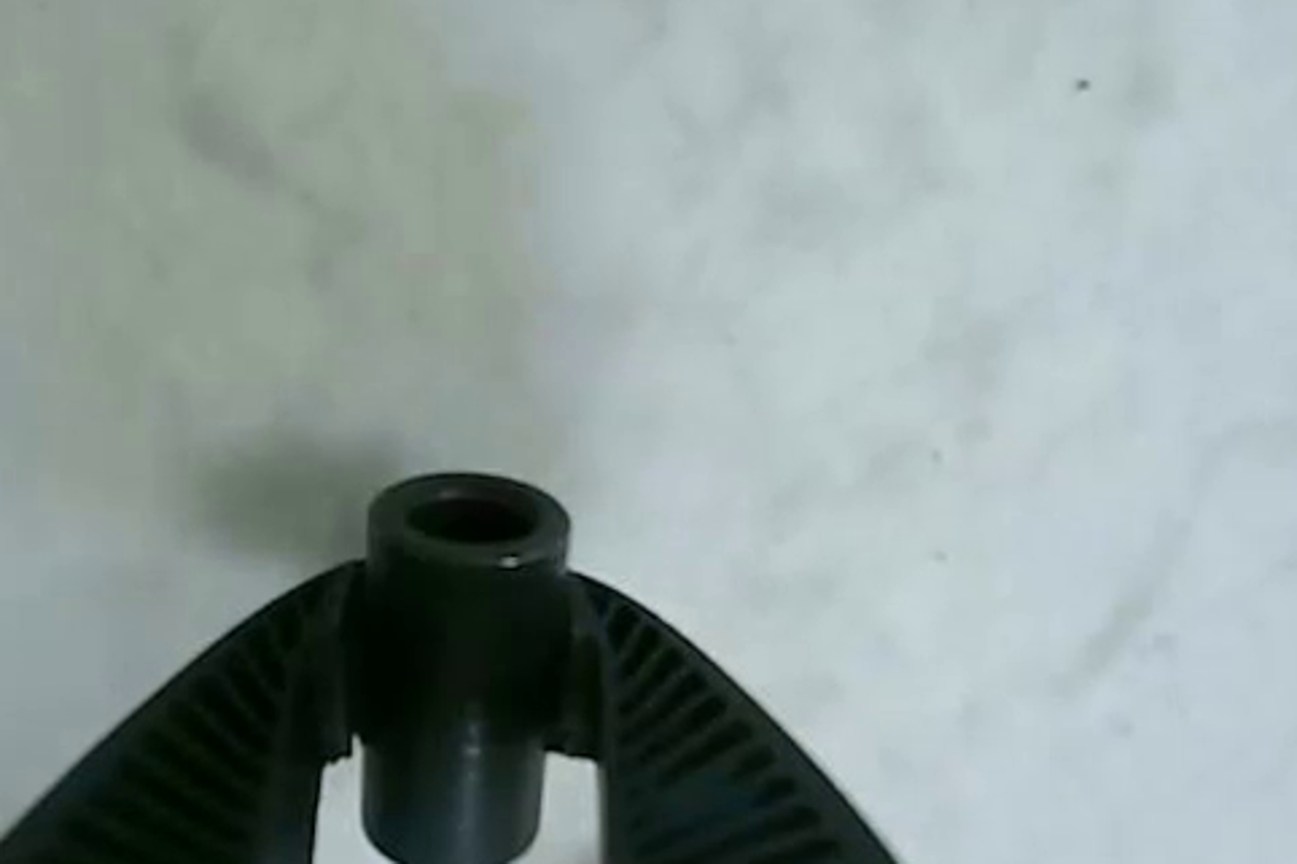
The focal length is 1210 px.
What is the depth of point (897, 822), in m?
0.16
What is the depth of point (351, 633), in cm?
12.2
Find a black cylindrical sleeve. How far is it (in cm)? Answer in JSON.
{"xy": [464, 698], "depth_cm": 11.8}
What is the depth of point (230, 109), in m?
0.12
